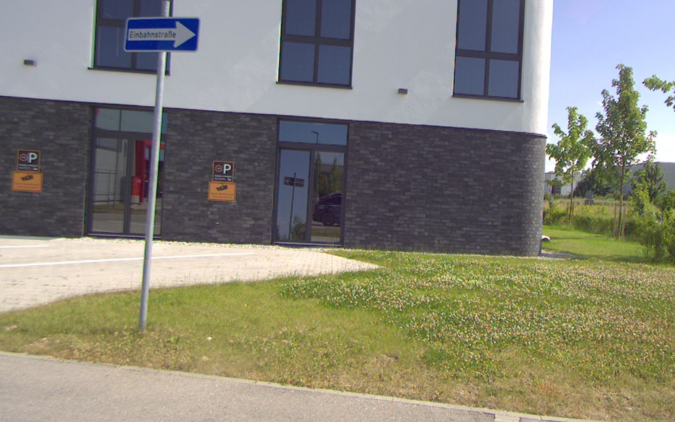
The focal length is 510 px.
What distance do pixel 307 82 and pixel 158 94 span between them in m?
3.31

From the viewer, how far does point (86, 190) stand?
12.0 meters

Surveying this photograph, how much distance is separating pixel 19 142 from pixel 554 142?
2396 centimetres

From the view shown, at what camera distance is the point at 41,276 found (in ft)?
22.7

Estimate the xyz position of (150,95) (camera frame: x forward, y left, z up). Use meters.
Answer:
(11.72, 4.13, 2.48)

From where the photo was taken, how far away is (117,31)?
480 cm

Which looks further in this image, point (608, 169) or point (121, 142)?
point (608, 169)

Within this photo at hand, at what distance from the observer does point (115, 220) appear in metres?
12.2

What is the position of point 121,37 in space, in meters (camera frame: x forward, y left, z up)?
(4.80, 1.95, 1.52)

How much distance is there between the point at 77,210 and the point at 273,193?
4.26 m

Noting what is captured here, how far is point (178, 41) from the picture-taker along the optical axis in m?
4.62

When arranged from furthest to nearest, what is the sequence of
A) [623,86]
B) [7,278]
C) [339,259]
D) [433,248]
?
[623,86], [433,248], [339,259], [7,278]

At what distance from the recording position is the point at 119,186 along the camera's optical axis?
39.2 ft

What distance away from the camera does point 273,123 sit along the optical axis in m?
11.9

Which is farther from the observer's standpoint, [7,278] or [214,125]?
[214,125]

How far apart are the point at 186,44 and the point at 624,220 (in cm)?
2123

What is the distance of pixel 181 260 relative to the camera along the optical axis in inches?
339

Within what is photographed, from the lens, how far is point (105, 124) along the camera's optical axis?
11882mm

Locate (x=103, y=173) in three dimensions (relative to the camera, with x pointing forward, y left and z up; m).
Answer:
(12.25, 5.33, 0.83)

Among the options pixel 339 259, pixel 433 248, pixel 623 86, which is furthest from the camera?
pixel 623 86

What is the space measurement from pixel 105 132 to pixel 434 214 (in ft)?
25.5

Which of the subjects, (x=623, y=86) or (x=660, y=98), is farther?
(x=623, y=86)

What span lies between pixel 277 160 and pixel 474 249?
510 centimetres
